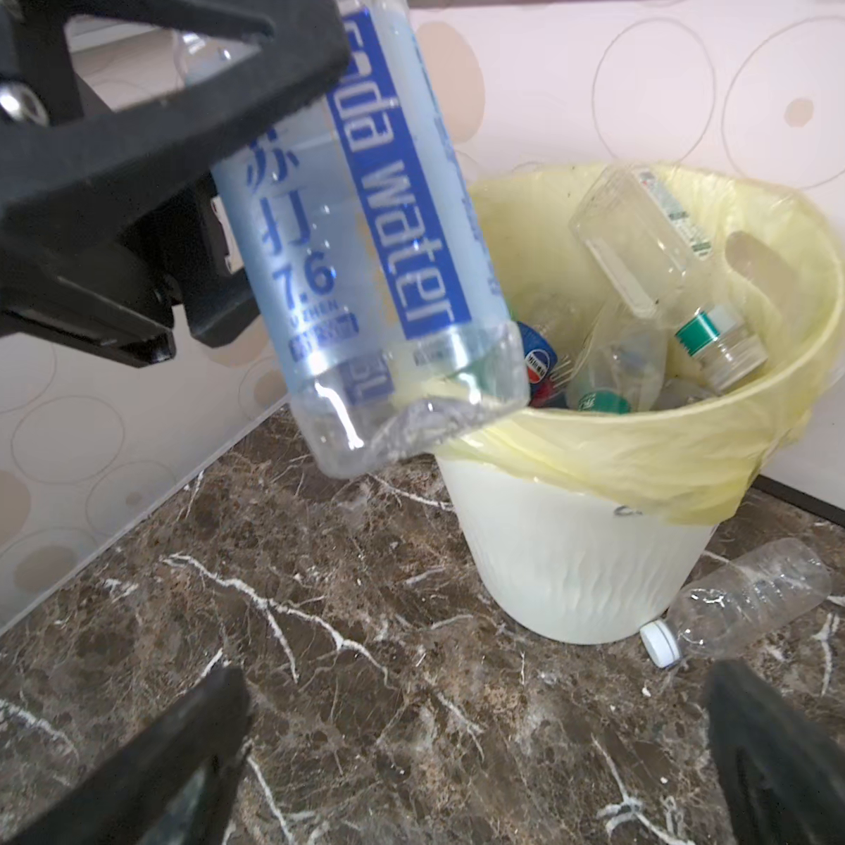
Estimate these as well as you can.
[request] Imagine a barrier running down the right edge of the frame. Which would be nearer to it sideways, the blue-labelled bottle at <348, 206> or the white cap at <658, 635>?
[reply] The white cap.
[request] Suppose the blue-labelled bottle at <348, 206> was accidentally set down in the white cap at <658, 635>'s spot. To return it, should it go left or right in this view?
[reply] Left.
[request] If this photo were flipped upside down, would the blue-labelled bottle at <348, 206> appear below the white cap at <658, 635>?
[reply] Yes.
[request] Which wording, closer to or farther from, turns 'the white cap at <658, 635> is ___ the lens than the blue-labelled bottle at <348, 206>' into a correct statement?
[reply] Farther from.
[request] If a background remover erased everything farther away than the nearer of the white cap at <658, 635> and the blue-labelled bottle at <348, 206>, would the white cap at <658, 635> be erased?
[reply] Yes.
